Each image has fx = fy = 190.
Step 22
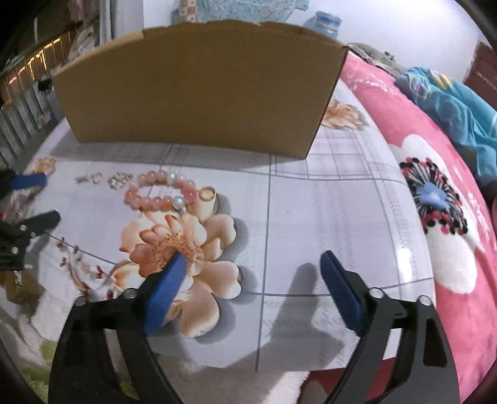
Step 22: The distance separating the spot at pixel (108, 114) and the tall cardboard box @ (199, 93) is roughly 11.1 centimetres.
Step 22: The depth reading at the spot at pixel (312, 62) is 9.8 centimetres.
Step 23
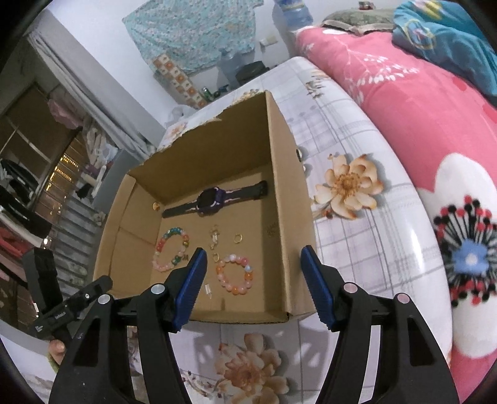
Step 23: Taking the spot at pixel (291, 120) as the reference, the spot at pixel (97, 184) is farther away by 89.3 centimetres.
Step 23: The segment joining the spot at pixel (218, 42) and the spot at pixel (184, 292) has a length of 206.7 centimetres.
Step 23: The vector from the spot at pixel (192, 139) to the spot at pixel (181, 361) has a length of 32.7 centimetres.
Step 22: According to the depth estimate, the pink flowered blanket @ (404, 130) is 20.6 centimetres from the camera.
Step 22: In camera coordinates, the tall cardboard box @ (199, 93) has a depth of 12.6 centimetres.
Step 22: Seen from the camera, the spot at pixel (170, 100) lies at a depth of 13.2 centimetres.
